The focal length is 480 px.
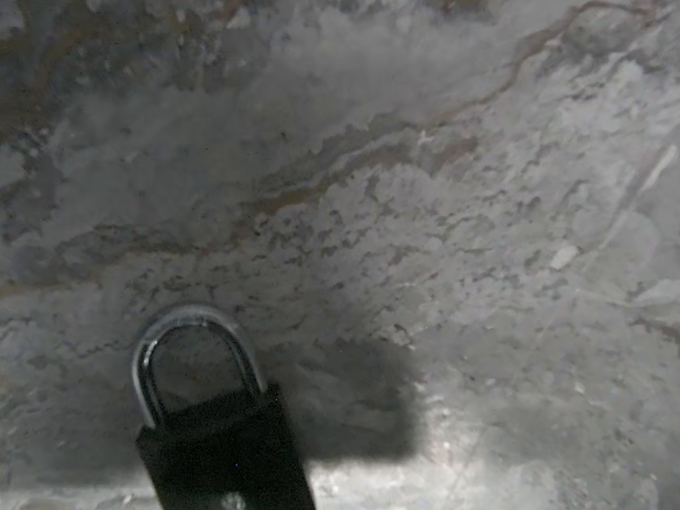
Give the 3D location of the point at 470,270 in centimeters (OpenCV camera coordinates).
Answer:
(2.8, 0.3, 10.8)

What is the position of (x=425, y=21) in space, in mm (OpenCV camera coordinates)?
(16, -42, 98)

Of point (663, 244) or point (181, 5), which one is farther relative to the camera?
point (663, 244)

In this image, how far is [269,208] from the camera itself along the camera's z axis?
100 mm

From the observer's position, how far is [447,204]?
0.344 feet

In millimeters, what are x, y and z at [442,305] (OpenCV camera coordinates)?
(22, 11, 108)

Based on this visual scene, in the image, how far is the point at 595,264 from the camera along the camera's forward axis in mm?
111

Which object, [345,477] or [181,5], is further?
[345,477]

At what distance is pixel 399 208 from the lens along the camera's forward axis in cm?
10.4

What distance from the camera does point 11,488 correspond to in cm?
10.2

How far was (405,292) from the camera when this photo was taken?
107mm

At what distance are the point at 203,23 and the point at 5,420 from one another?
0.294 feet

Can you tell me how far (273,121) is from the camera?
9.7 centimetres

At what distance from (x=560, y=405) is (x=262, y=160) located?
0.286 ft

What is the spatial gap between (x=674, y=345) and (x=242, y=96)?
111mm

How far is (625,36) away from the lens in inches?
4.10

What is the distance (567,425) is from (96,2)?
13.2 centimetres

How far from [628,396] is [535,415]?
0.023m

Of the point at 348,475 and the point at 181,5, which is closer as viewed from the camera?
the point at 181,5

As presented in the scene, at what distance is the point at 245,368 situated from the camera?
10.2 centimetres
